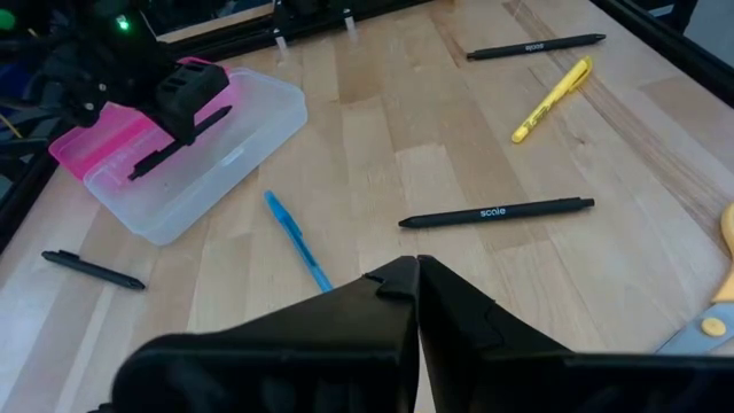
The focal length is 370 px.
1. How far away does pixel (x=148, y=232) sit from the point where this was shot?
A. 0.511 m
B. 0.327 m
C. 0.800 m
B.
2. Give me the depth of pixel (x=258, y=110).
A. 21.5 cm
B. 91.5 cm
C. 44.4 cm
C.
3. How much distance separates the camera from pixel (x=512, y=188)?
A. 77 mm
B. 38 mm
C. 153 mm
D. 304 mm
D.
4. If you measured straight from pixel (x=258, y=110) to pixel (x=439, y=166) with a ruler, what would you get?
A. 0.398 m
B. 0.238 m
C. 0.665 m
B.
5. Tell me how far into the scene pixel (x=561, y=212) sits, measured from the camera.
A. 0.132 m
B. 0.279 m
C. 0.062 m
B.
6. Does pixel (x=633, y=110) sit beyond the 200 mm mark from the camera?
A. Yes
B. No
A.
